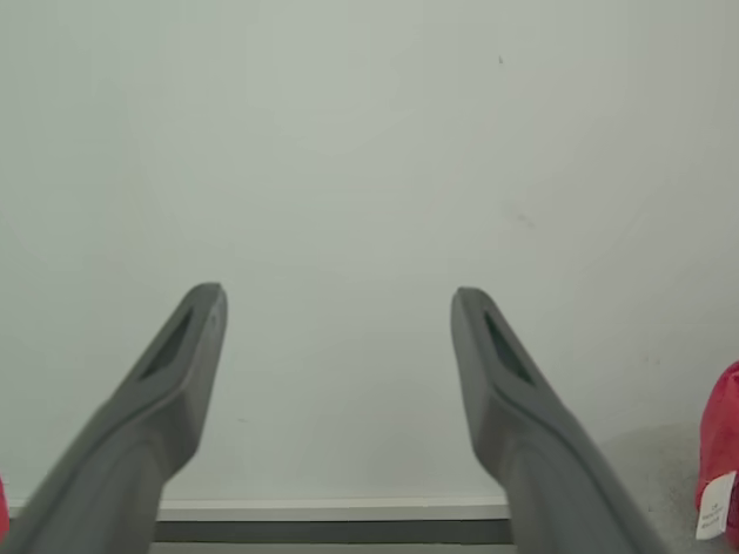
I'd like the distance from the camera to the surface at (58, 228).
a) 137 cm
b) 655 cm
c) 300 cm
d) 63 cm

d) 63 cm

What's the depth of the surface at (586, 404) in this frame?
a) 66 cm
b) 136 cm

a) 66 cm

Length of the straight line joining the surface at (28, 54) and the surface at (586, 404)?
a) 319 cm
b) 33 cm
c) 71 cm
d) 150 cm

c) 71 cm

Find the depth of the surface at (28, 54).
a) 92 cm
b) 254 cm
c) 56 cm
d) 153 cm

c) 56 cm

